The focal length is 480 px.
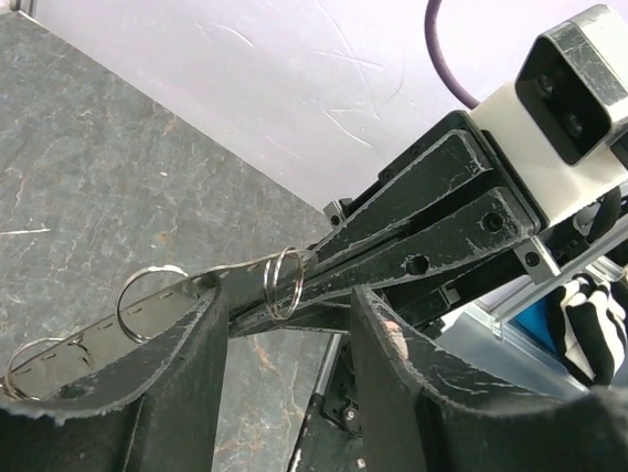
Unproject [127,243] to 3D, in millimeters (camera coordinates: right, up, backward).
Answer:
(-233, -10, -583)

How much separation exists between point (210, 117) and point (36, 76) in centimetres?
27.6

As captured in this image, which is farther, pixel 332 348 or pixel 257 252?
pixel 257 252

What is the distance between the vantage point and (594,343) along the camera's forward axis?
0.830m

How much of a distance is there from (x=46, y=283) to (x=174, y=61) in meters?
0.466

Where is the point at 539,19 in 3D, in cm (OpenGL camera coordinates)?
(29.4, 28.3, -63.4)

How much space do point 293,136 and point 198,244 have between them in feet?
0.931

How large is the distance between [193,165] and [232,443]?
43.0cm

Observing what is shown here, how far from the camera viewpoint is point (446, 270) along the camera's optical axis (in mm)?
203

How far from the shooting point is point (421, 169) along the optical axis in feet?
0.634

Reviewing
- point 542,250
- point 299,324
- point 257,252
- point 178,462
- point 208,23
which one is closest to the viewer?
point 178,462

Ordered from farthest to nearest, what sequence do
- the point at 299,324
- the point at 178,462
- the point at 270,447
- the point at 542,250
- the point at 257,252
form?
the point at 257,252 > the point at 270,447 > the point at 299,324 > the point at 542,250 > the point at 178,462

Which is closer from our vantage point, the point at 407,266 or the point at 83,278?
the point at 407,266

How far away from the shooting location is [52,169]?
595 mm

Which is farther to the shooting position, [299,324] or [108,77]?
[108,77]

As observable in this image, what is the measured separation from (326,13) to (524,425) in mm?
743

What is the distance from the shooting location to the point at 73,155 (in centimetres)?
63.0

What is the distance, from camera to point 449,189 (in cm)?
18.9

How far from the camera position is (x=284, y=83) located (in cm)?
77.5

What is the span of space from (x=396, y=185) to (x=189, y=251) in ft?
1.566

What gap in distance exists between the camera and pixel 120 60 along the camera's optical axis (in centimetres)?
82.3

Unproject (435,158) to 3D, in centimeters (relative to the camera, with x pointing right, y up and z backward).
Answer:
(4.8, 3.1, -19.1)

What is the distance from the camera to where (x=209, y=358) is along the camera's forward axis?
0.354 ft
